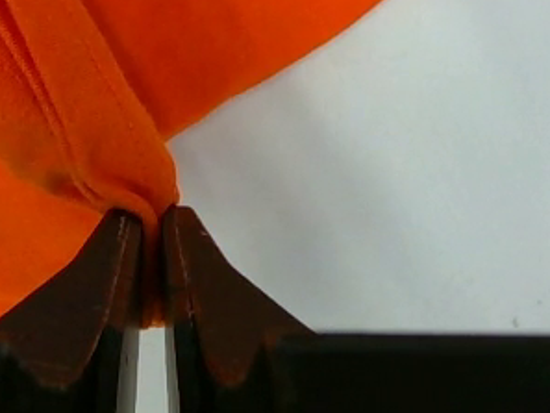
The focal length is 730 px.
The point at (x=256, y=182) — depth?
It's roughly 24.4 cm from the lens.

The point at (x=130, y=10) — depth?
It's roughly 20.9 cm from the lens.

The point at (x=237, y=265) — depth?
It's roughly 25.2 cm from the lens.

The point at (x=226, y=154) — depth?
It's roughly 23.8 cm from the lens.

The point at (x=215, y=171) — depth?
It's roughly 23.9 cm from the lens.

